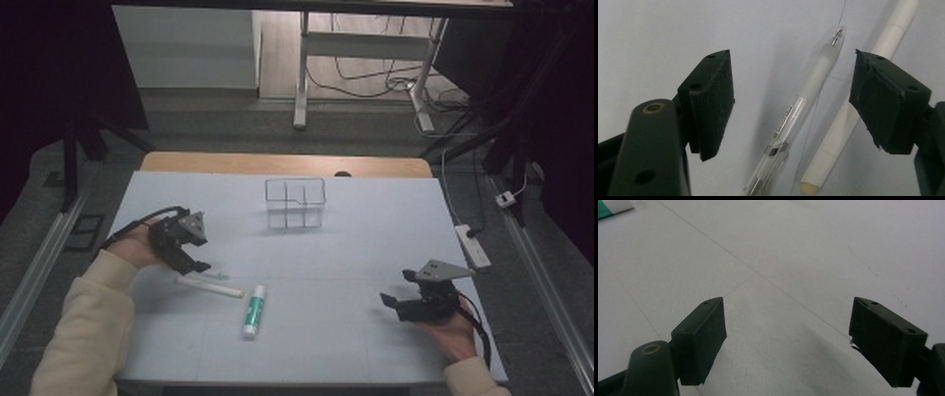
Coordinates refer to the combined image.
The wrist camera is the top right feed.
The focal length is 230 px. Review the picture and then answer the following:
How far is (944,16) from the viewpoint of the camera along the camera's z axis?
0.144 meters

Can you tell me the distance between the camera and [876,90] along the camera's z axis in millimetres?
91

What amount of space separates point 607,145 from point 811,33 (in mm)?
128

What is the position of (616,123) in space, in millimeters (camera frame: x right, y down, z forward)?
(-112, 19, 165)

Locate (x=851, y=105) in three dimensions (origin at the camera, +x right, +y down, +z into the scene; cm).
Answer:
(5.1, 0.5, 14.3)

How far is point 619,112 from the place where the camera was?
0.165m

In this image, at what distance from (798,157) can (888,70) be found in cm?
8.6

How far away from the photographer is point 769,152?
14.6 centimetres

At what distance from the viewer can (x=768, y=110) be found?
0.154 metres

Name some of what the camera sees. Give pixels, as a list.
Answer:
- clear pen (793, 120)

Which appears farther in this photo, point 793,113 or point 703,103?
point 793,113

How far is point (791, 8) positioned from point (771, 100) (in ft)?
0.217

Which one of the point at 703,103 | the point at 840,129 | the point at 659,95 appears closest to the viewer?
the point at 703,103

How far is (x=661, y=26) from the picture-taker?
16.4 cm

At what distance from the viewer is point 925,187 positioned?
0.068 metres

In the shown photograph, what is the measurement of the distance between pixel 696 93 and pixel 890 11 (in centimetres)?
14.0

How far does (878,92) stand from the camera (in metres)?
0.089

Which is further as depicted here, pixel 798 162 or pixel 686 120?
pixel 798 162
